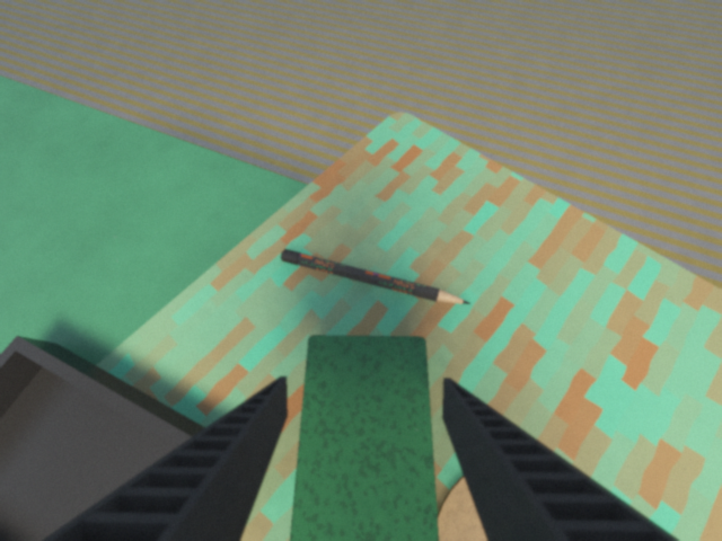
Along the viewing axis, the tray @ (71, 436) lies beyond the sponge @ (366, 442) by 4.1 centimetres.
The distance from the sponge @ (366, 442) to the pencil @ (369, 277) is 10.3 centimetres.
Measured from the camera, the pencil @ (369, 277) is 21.4 centimetres away.
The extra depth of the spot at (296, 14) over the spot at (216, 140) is 31.8 centimetres.
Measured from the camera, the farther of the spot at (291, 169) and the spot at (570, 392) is the spot at (291, 169).
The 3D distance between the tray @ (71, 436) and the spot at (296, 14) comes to 184.0 centimetres.
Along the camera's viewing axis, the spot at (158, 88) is 126.9 centimetres out.
